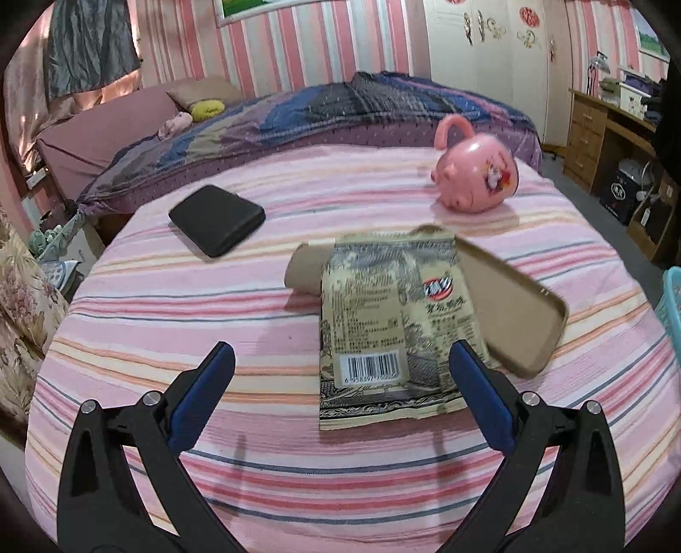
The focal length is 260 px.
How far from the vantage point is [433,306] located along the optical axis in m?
0.143

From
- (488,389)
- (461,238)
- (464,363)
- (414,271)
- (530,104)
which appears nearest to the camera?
(488,389)

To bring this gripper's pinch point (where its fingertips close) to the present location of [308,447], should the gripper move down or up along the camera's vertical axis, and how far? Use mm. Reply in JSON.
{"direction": "down", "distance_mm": 59}

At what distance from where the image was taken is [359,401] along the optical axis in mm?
123

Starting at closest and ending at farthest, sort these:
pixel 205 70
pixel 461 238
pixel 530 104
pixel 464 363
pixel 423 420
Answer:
pixel 464 363
pixel 423 420
pixel 461 238
pixel 530 104
pixel 205 70

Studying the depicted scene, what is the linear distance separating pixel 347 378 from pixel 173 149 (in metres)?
1.130

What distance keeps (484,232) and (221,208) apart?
28.8 centimetres

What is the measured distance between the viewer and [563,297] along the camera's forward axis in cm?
15.1

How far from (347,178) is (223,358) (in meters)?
0.263

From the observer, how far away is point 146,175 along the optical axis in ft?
2.612

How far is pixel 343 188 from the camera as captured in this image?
29.7cm

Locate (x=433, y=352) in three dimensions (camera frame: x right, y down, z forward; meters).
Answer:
(0.050, 0.043, 0.129)

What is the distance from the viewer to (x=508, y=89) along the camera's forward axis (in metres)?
1.507

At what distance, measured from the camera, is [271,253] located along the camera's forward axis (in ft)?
0.779

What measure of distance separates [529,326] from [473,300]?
0.152ft

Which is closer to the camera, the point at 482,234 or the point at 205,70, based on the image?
the point at 482,234

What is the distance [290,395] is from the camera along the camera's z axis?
139 mm

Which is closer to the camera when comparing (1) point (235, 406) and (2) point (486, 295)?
(1) point (235, 406)

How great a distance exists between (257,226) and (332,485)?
24.8 centimetres

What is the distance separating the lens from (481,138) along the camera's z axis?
0.703 ft

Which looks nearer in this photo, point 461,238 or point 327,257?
point 327,257

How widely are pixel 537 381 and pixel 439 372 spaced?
7.2cm

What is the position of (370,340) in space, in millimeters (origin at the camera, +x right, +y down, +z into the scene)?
(16, 38, 138)

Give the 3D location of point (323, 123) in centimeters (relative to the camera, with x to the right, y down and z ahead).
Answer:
(-5.0, -45.0, 71.6)

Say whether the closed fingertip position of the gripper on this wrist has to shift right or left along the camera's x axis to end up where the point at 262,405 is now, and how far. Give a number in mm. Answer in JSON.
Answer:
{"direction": "left", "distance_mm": 45}

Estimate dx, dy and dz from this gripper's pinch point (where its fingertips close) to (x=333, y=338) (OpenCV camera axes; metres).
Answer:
(-0.003, 0.003, 0.011)

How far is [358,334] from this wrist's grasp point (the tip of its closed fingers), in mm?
15
